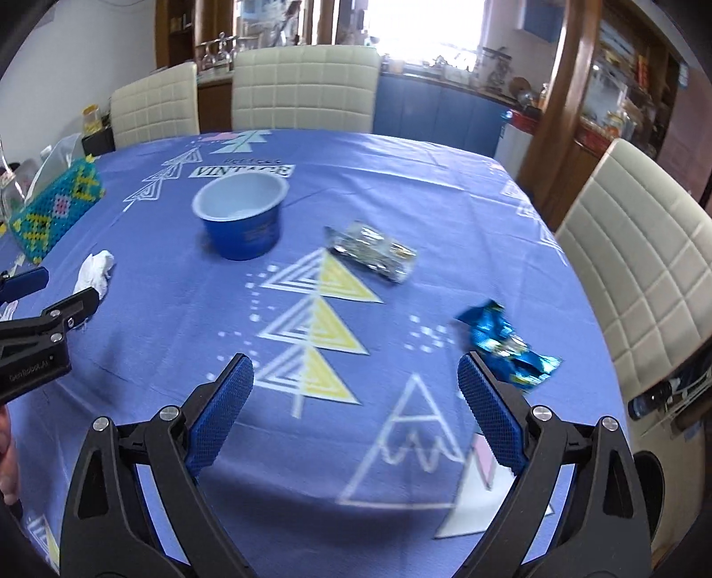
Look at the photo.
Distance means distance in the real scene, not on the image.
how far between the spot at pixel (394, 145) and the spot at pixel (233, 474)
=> 51.1 cm
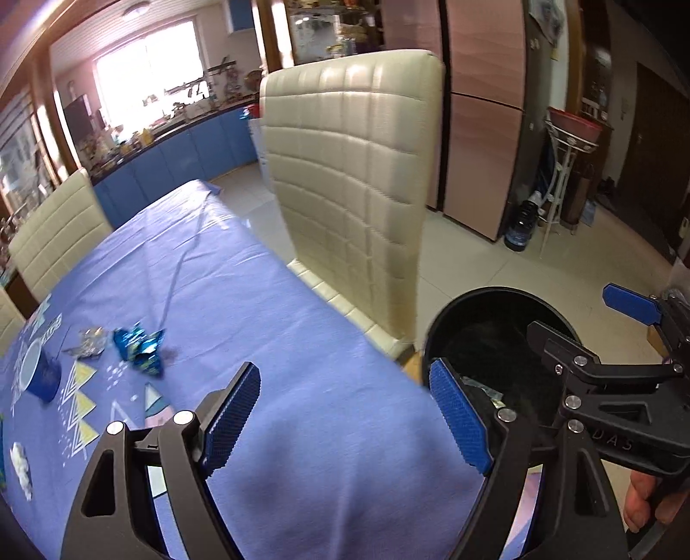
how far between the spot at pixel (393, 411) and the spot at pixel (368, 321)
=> 42.0 cm
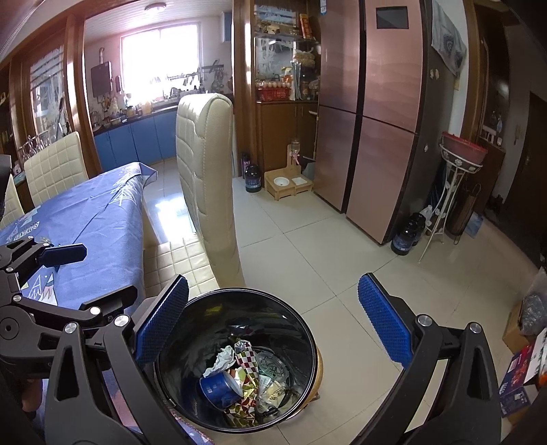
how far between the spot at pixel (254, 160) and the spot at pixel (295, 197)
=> 53.1 cm
